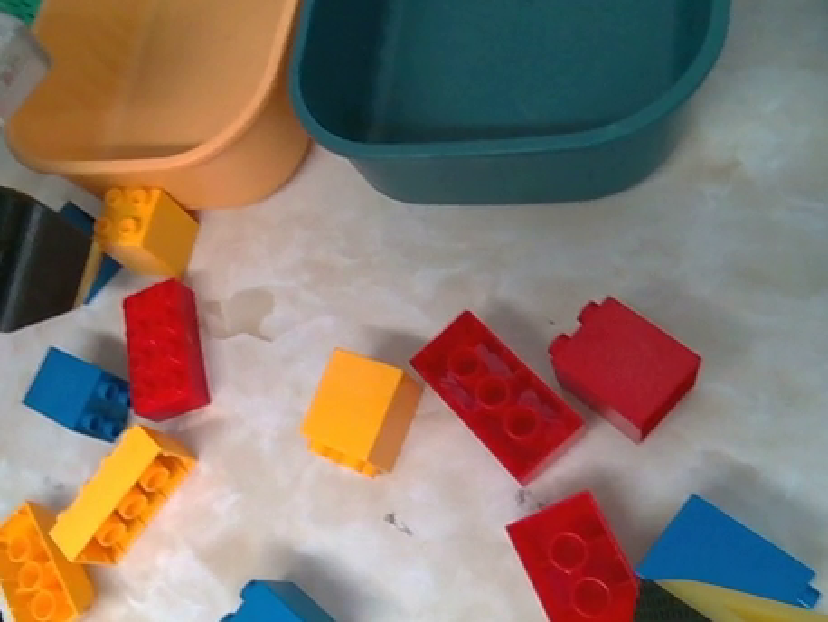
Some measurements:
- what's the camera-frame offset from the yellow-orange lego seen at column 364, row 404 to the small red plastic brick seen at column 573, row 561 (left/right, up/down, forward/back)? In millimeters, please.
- Right 68 mm / down 50 mm / back 38 mm.
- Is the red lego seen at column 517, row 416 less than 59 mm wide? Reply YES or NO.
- YES.
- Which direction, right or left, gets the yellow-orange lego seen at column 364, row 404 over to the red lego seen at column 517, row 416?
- Right.
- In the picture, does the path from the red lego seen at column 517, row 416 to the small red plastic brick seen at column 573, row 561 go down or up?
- Down.
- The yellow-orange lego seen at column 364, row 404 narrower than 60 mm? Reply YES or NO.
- YES.
